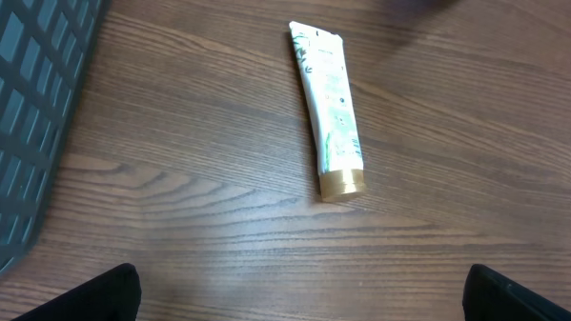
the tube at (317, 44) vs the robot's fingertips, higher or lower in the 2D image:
higher
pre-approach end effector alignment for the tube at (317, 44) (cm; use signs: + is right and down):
2.4, -4.8
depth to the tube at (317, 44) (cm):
35.7
